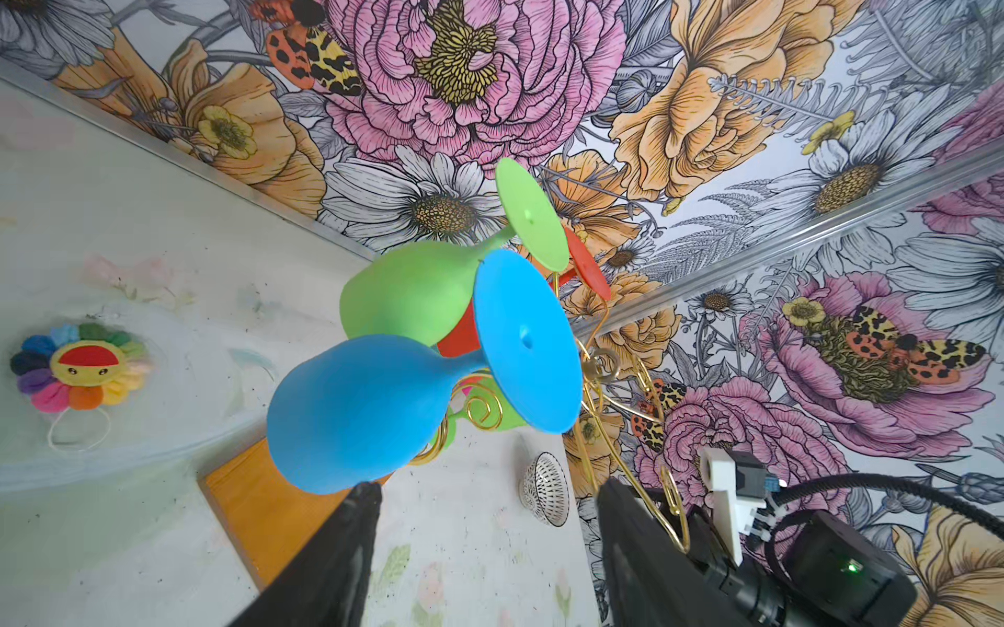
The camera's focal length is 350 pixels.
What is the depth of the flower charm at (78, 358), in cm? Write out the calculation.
Physical size ≈ 6.7 cm
Edge pixels: (72, 325), (87, 409)
Size in the image = √((87 - 72)² + (409 - 325)²) = 85 px
Depth = focal length · physical size / size in the image = 350 · 6.7 / 85 = 27.6 cm
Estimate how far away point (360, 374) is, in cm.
18.0
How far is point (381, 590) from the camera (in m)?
0.398
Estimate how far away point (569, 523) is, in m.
0.748
